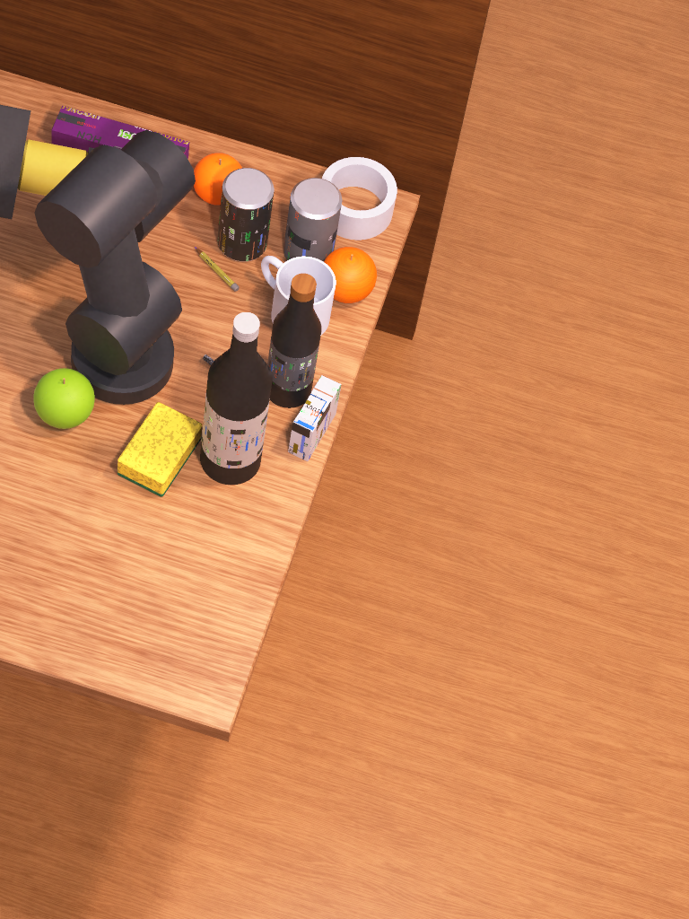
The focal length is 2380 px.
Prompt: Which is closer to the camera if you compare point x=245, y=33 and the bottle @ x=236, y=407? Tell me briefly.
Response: Weighing point x=245, y=33 against the bottle @ x=236, y=407 for camera distance, the nearer is the bottle @ x=236, y=407.

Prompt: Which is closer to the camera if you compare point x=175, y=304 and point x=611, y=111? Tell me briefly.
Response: Weighing point x=175, y=304 against point x=611, y=111 for camera distance, the nearer is point x=175, y=304.

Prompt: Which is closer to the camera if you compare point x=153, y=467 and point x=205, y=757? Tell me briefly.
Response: Weighing point x=153, y=467 against point x=205, y=757 for camera distance, the nearer is point x=153, y=467.

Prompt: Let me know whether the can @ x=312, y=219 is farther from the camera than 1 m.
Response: yes

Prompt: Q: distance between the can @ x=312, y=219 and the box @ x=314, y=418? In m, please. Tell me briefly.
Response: The real-world distance between the can @ x=312, y=219 and the box @ x=314, y=418 is approximately 0.27 m.

